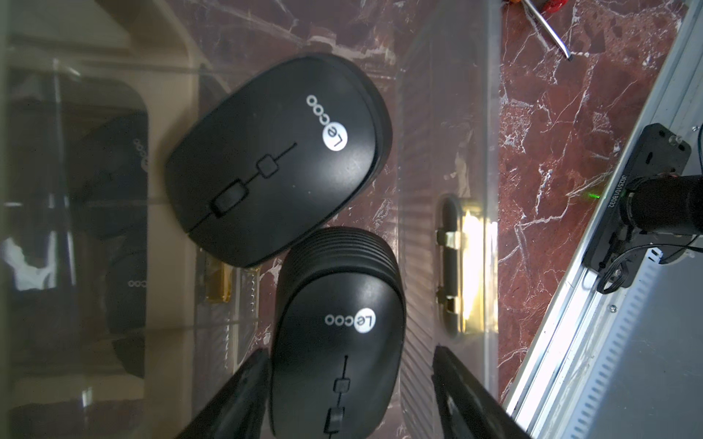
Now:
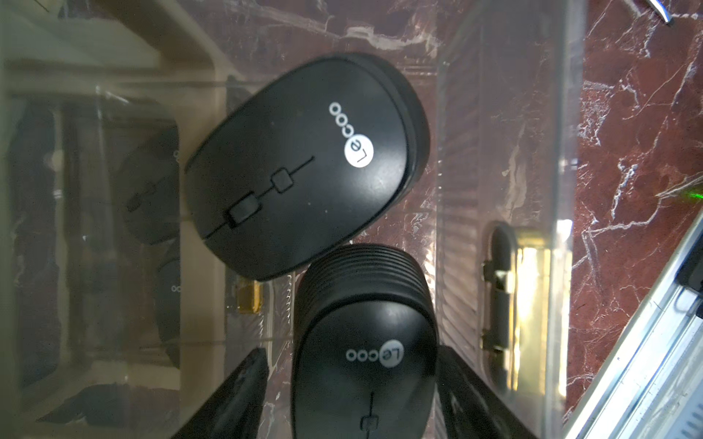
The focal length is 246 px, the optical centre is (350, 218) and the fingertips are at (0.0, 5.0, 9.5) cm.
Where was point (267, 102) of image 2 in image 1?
[252, 91]
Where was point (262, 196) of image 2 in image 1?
[249, 182]
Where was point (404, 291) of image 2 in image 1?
[376, 266]
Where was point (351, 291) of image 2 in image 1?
[330, 264]
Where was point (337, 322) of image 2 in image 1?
[317, 291]
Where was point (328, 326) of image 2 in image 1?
[310, 294]
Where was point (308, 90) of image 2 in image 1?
[288, 83]
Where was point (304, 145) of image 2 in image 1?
[286, 133]
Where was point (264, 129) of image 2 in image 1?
[249, 118]
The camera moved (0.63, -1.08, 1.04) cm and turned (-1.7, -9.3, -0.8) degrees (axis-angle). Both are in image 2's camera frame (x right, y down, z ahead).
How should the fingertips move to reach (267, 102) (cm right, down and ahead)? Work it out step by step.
Same point in image 1: (252, 91)
Lens distortion: small
Without the rotation = (252, 91) rotated by (1.7, 9.3, 0.8) degrees = (296, 87)
Parallax in x = 296 - 267 = 29 px
Pixels from centre = 296 - 350 = -54 px
Depth = (focal length * move right - pixels from centre * move ahead) / parallax = (246 * 0.63 - (-54) * 1.04) / 29 = (154.98 - (-56.16)) / 29 = 211.14 / 29 = 7.3 cm
Right of the camera ≈ -2.5 cm
Down from the camera ≈ -3.2 cm
From the fingertips = (right, down, depth) - fingertips = (-2.5, -3.2, 7.3) - (0.0, 5.0, 9.5) = (-2.5, -8.2, -2.2) cm
Would the fingertips close on that exact spot? no
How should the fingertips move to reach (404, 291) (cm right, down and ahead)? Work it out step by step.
Same point in image 1: (376, 266)
Lens distortion: small
Without the rotation = (376, 266) rotated by (1.7, 9.3, 0.8) degrees = (417, 260)
Parallax in y = 260 - 291 = -31 px
Pixels from centre = 260 - 218 = 42 px
Depth = (focal length * move down - pixels from centre * move ahead) / parallax = (246 * (-1.08) - 42 * 1.04) / (-31) = (-265.68 - 43.68) / (-31) = -309.36 / (-31) = 10.0 cm
Right of the camera ≈ 2.2 cm
Down from the camera ≈ 2.8 cm
From the fingertips = (right, down, depth) - fingertips = (2.2, 2.8, 10.0) - (0.0, 5.0, 9.5) = (2.2, -2.2, 0.5) cm
Would the fingertips close on that exact spot? maybe
